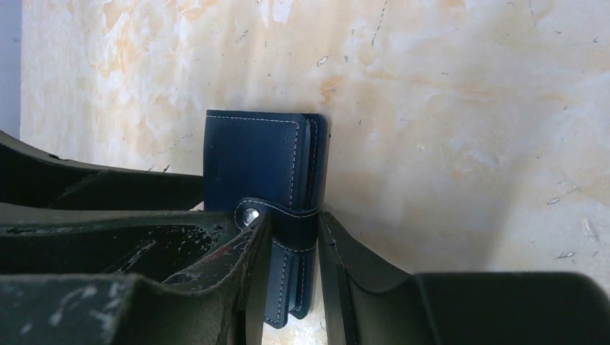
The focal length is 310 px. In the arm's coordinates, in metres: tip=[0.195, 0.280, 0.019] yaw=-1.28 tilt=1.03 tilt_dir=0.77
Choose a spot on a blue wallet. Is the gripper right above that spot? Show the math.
Blue wallet: at (263, 146)
Going straight down, the gripper lands at: (296, 217)
Gap right in the picture ≈ -0.016 m
Gap up in the picture ≈ 0.034 m
Picture right, in the arm's axes = (cos(yaw), sin(yaw)) = (cos(-1.28), sin(-1.28)) = (0.287, -0.958)
Picture up, in the arm's axes = (-sin(yaw), cos(yaw)) = (0.958, 0.287)
Move = gap right · picture right + gap up · picture up = -0.016 · (0.287, -0.958) + 0.034 · (0.958, 0.287) = (0.028, 0.025) m
Target = tip + move = (0.195, 0.280) + (0.028, 0.025) = (0.223, 0.305) m
Distance to move = √(0.028² + 0.025²) = 0.038 m
Lined up (within 0.02 m)? 0.038 ≥ 0.02, so no
